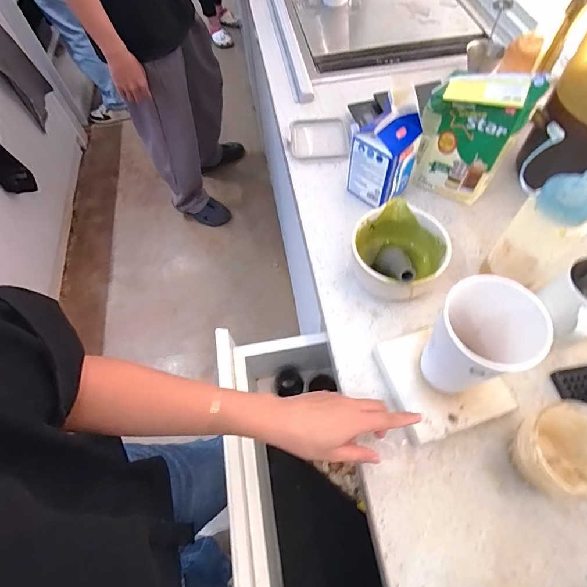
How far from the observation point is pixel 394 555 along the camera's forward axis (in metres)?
0.37

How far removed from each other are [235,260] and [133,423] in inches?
46.33

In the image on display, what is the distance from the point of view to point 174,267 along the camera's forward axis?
1.45 metres

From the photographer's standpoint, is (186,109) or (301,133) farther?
(186,109)

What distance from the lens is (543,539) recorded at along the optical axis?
14.49 inches

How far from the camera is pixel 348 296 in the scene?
0.51 m

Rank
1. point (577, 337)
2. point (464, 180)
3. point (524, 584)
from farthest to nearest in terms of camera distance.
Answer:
point (464, 180) > point (577, 337) > point (524, 584)

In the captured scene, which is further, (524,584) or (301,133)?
(301,133)

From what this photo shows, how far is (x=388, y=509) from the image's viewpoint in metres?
0.39

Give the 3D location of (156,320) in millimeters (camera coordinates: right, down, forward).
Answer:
(-509, 100, 1366)

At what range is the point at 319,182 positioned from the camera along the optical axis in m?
0.61

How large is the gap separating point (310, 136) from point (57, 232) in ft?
4.15

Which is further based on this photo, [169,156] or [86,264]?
[86,264]

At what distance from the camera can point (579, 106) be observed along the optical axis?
466 millimetres

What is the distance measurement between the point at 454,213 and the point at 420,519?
1.395 feet

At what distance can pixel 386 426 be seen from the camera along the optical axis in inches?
14.51

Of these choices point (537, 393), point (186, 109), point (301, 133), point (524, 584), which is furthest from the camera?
point (186, 109)

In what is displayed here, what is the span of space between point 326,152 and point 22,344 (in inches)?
20.94

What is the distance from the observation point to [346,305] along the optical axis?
50.4 cm

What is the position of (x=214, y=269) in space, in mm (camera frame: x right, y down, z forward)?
(-312, -95, 1460)

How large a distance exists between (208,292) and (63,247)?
649mm

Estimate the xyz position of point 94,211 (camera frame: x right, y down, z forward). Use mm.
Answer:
(-875, -359, 1622)

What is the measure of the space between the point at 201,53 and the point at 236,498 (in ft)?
4.16
